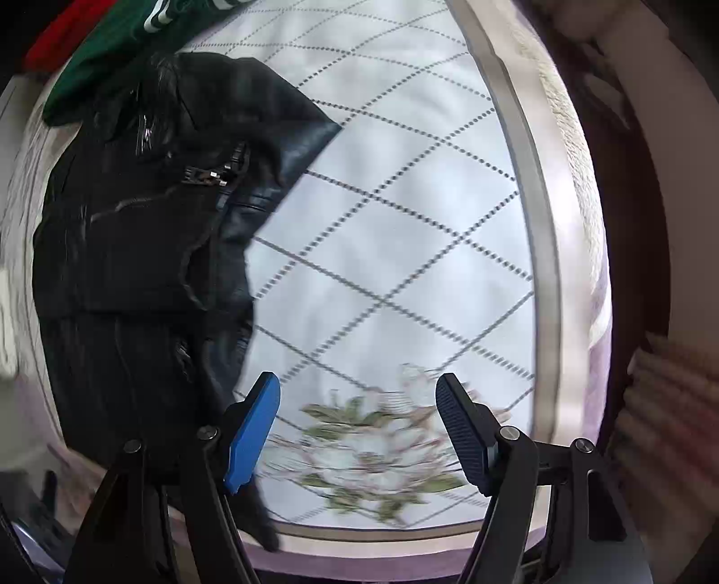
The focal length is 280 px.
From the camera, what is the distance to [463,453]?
0.247ft

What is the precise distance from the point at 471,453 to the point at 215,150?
269mm

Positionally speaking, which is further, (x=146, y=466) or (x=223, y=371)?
(x=223, y=371)

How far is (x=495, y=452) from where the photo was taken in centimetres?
6.2

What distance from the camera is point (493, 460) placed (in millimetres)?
60

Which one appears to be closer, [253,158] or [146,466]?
[146,466]

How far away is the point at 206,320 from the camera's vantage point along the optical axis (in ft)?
0.627

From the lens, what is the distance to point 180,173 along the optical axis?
0.191 m

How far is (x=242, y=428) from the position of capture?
0.075 meters

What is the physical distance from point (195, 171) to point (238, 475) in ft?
0.769

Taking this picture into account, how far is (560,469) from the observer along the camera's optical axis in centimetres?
5.0

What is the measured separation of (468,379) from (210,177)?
0.890 ft

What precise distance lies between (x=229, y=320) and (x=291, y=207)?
4.00 inches

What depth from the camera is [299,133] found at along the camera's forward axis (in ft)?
0.618

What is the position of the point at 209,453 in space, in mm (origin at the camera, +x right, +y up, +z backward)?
(-41, -41, -63)

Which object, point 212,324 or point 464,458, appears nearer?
point 464,458

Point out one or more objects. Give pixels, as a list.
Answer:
- green garment (112, 54)
- cream blanket (571, 134)
- white quilted bedspread (404, 224)

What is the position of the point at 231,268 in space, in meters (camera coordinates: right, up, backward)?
(-0.097, 0.031, -0.201)
